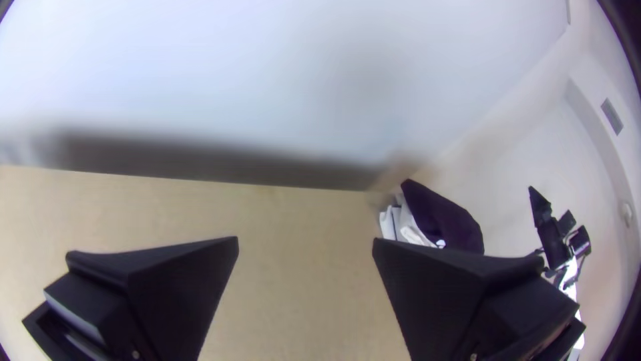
**Question:** How far into the scene is the spot at pixel column 378, row 164, counting from the camera?
(A) 87.4 cm (B) 55.9 cm
**Answer:** (A) 87.4 cm

**Question:** Where along the depth axis is the spot at pixel column 158, row 218, counting from the camera?
(A) 10.9 cm (B) 17.9 cm (C) 6.7 cm (D) 29.3 cm
**Answer:** (D) 29.3 cm

**Question:** Where along the depth axis is the spot at pixel column 233, row 95, counting from the camera?
(A) 15.3 cm (B) 9.1 cm (C) 25.9 cm (D) 43.7 cm
**Answer:** (D) 43.7 cm

**Question:** Out of the spot at pixel column 393, row 163 and the spot at pixel column 365, row 148, which is closer in?
(A) the spot at pixel column 365, row 148 (B) the spot at pixel column 393, row 163
**Answer:** (A) the spot at pixel column 365, row 148

**Question:** Straight-line distance, the spot at pixel column 276, row 315 to the spot at pixel column 365, row 148?
(A) 17.5 cm (B) 39.7 cm (C) 26.3 cm (D) 59.8 cm
**Answer:** (D) 59.8 cm

**Question:** I'd like to know the distance between the spot at pixel column 233, row 95 and the spot at pixel column 158, row 218.
(A) 28.4 cm (B) 55.9 cm
**Answer:** (A) 28.4 cm

